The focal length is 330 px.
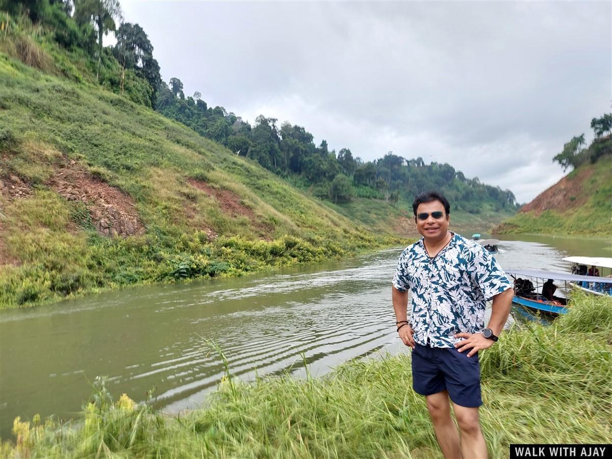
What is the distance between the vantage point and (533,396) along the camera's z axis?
134 inches

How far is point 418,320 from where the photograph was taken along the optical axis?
2365mm

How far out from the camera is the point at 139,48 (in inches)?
1956

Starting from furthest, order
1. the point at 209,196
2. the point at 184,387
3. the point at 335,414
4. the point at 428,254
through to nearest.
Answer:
the point at 209,196 > the point at 184,387 > the point at 335,414 > the point at 428,254

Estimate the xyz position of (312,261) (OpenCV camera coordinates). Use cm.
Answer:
(46, 217, 2186)

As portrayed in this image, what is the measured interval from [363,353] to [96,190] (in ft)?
54.3

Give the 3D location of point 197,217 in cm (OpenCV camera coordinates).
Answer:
(-651, -72, 1950)

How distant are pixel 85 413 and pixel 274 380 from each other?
203 cm

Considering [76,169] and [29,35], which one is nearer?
[76,169]

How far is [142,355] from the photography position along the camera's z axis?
6.32 m

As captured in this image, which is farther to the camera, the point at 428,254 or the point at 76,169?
the point at 76,169

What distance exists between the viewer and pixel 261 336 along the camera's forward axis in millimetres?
7395

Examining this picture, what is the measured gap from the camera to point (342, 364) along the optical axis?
210 inches

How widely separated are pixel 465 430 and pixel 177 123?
51.9 m

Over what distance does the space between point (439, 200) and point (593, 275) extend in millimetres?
15372

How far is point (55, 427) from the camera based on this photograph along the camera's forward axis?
380 cm

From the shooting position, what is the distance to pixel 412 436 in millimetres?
2672

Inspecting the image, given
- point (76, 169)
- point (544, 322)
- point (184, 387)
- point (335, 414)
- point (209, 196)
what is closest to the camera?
point (335, 414)

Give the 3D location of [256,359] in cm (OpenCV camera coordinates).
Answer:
(-92, 243, 608)

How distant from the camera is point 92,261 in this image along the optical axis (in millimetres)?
12664

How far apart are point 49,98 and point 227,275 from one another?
21.8 meters

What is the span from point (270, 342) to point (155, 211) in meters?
13.8

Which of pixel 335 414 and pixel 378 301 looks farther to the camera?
pixel 378 301
